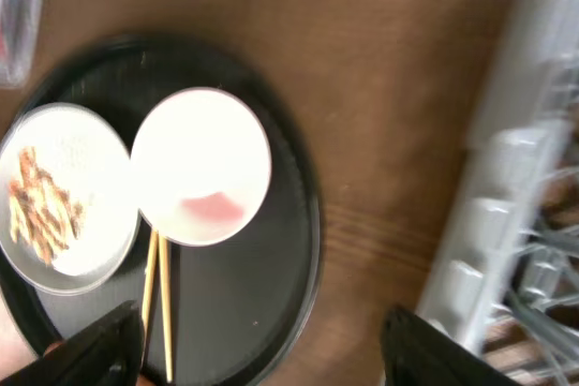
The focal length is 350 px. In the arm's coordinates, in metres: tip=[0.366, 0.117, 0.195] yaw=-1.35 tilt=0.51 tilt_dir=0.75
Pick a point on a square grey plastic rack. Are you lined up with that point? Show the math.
Square grey plastic rack: pixel (513, 291)
Spot straight below the gripper: (324, 237)
Gap right in the picture ≈ 0.131 m
Gap up in the picture ≈ -0.032 m
Picture right, in the arm's axes = (cos(yaw), sin(yaw)) = (cos(-1.35), sin(-1.35)) = (0.219, -0.976)
Picture up, in the arm's axes = (-sin(yaw), cos(yaw)) = (0.976, 0.219)
Move = gap right * picture right + gap up * picture up = 0.131 * (0.219, -0.976) + (-0.032) * (0.976, 0.219) = (-0.003, -0.135) m
New position = tip + move = (0.366, 0.117) + (-0.003, -0.135) = (0.363, -0.018) m
Distance to move = sqrt((-0.003)^2 + (-0.135)^2) = 0.135 m
Lined up (within 0.02 m)? 0.135 >= 0.02, so no
